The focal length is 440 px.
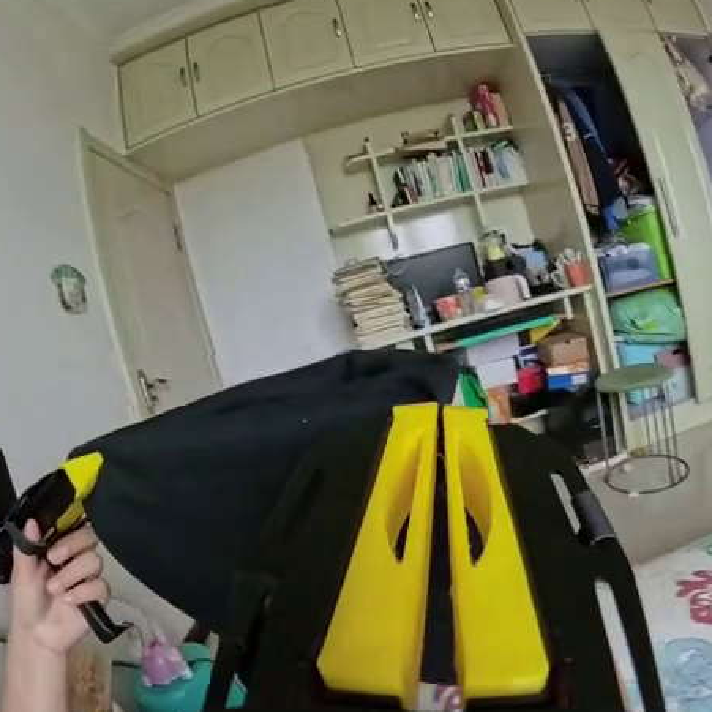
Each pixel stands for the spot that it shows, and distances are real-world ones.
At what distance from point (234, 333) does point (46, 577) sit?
2.71 meters

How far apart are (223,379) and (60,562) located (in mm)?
2719

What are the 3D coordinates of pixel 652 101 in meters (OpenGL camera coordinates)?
(1.645, 1.574, -1.997)

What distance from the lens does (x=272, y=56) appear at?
2204 mm

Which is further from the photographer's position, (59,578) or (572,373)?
(572,373)

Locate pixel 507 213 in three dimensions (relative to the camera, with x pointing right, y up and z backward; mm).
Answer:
(958, 950, -2705)

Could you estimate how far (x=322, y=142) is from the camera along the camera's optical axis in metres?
2.77

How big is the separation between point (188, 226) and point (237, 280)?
523 millimetres

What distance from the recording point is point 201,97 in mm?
2241

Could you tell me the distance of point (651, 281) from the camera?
2146 mm

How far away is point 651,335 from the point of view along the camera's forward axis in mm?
2168

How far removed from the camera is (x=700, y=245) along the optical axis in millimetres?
2035

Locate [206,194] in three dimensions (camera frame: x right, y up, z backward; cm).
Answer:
(-102.1, 109.3, -284.7)

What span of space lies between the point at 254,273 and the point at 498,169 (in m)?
1.68

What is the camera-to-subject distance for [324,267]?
281.8 centimetres

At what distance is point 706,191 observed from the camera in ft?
6.59

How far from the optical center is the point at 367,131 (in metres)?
2.74

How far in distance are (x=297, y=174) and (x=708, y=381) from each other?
2867 millimetres

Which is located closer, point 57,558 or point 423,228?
point 57,558

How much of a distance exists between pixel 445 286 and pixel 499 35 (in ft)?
5.13
